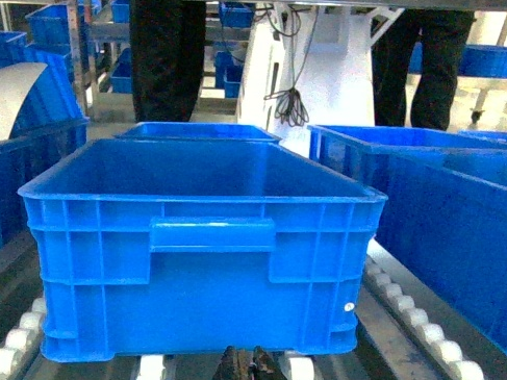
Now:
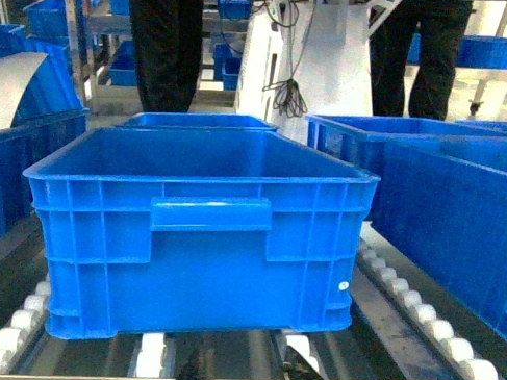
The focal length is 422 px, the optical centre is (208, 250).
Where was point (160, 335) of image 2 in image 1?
[159, 357]
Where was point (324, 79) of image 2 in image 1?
[326, 89]
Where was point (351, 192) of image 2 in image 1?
[357, 211]
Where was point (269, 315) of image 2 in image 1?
[272, 337]
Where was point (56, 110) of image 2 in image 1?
[56, 120]
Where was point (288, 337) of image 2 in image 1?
[291, 359]
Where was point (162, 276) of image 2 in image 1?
[162, 297]
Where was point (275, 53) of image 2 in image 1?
[277, 62]
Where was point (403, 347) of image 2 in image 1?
[411, 372]
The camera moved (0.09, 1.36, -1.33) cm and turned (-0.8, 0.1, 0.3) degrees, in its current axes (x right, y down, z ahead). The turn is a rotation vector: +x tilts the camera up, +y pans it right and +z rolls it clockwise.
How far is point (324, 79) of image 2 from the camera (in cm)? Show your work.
In image 1: (326, 89)
Lens distortion: small
Corrected for the turn = (326, 89) rotated by (0.8, -0.1, -0.3) degrees = (325, 82)
Shift in y = 82 - 79 = 3 px, too small to triangulate
Depth by eye ≈ 154.2 cm
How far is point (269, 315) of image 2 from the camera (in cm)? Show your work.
In image 1: (272, 337)
Lens distortion: small
Corrected for the turn = (272, 337) rotated by (0.8, -0.1, -0.3) degrees = (272, 331)
Shift in y = 331 - 315 = 16 px
Pixels from centre = 331 - 250 = 81 px
Depth = (focal length · move down - pixels from centre · move ahead) / shift = (422 · 1.36 - 81 · (-1.33)) / 16 = (573.92 - (-107.73)) / 16 = 681.65 / 16 = 42.6 cm
